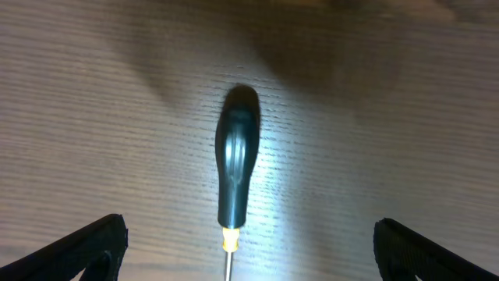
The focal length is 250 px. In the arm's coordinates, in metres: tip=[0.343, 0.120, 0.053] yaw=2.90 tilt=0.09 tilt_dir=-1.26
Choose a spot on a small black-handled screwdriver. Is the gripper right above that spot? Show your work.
Small black-handled screwdriver: at (238, 128)
Spot straight below the gripper: (253, 169)
Offset right in the image ≈ -0.008 m
Offset up in the image ≈ 0.025 m
Image right, in the arm's axes = (cos(yaw), sin(yaw)) = (cos(2.90), sin(2.90)) = (-0.971, 0.239)
Image up, in the arm's axes = (-sin(yaw), cos(yaw)) = (-0.239, -0.971)
Move = offset right × image right + offset up × image up = -0.008 × (-0.971, 0.239) + 0.025 × (-0.239, -0.971) = (0.002, -0.026) m
Goal = tip + move = (0.343, 0.120) + (0.002, -0.026) = (0.345, 0.094) m
Length of the move = √(0.002² + (-0.026)²) = 0.026 m
Lined up (within 0.02 m)? 0.026 ≥ 0.02, so no
